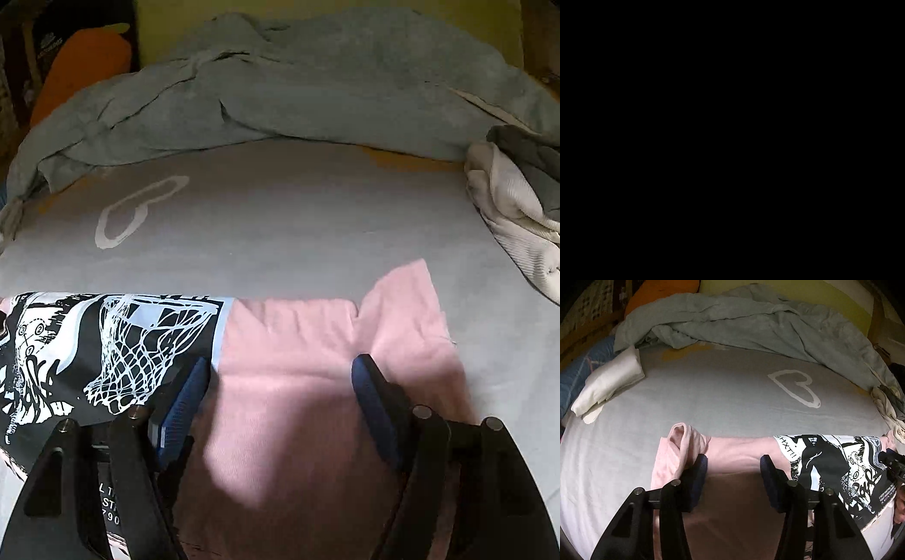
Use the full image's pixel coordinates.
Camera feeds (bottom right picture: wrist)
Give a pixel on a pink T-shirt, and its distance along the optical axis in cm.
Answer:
(736, 452), 12.2 cm

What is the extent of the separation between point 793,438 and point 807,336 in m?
0.385

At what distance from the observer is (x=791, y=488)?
0.070 metres

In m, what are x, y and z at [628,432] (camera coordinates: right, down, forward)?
(-0.129, 0.011, 0.129)

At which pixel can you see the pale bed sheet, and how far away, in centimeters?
[711,400], 17.4 centimeters

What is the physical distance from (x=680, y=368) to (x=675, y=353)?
0.102m

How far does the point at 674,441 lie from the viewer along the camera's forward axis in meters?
0.114

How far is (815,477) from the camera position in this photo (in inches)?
3.86

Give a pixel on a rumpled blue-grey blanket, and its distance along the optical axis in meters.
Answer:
[743,323], 0.338 meters

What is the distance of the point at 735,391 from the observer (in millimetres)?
194

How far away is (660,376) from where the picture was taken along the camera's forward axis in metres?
0.209

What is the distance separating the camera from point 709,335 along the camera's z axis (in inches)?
13.41

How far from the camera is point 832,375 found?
299 mm

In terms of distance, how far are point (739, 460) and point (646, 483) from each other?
9.3 centimetres

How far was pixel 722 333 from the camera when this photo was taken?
1.120ft

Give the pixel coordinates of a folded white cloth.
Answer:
[610,383]

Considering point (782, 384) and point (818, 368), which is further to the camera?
point (818, 368)

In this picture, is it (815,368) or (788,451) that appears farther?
(815,368)

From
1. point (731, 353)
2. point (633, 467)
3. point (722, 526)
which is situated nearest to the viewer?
point (722, 526)

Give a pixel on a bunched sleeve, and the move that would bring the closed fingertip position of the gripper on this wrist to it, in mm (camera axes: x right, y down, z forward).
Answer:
(681,439), offset (-46, -20, -15)

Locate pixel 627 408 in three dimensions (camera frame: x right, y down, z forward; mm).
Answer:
(-156, -24, 155)

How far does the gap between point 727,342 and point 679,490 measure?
395mm
